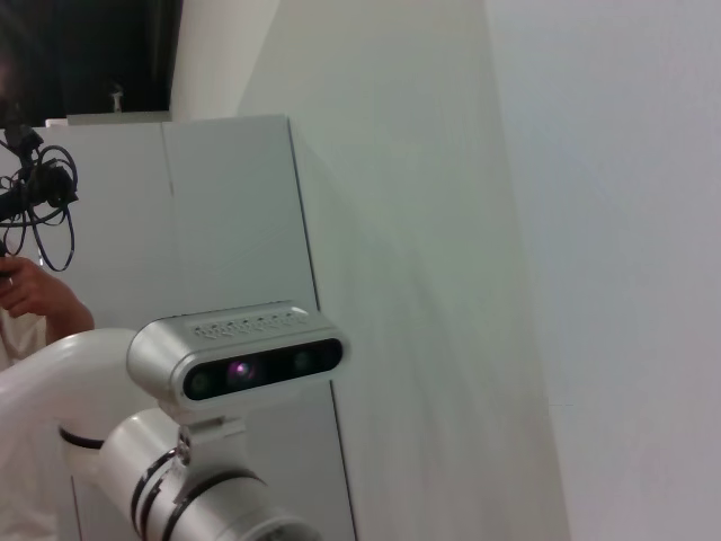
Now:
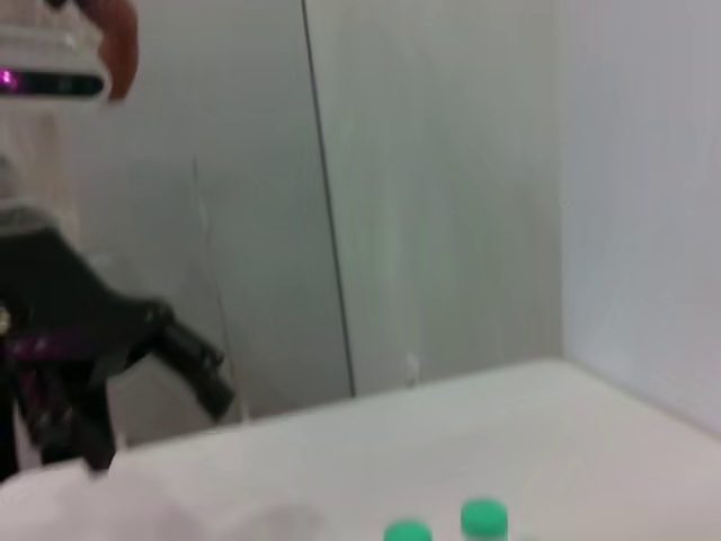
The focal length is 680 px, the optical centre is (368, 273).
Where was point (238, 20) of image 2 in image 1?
[247, 277]
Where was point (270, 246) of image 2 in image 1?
[280, 495]
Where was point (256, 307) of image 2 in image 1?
out of view
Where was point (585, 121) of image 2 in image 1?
[568, 372]
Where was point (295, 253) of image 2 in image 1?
[306, 500]
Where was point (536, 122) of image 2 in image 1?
[531, 362]
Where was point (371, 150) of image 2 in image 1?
[376, 390]
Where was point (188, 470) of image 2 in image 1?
out of view
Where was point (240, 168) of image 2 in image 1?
[248, 415]
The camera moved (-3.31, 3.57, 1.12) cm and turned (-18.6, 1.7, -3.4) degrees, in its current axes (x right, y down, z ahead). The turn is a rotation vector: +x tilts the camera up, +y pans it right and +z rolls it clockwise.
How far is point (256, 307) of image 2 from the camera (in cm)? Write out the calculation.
In image 1: out of view, so can't triangulate
Depth ~ 177.4 cm
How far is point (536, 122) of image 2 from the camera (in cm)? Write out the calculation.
In image 1: (531, 362)
Lens distortion: small
Without the rotation = (531, 362) rotated by (18.6, -1.7, 3.4) degrees = (512, 148)
Parallax in y = 148 - 122 = 26 px
Pixels from centre = 148 - 273 = -125 px
Depth = (focal length * move down - pixels from centre * move ahead) / parallax = (680 * 3.57 - (-125) * 1.12) / 26 = (2427.6 - (-140)) / 26 = 2567.6 / 26 = 98.8 cm
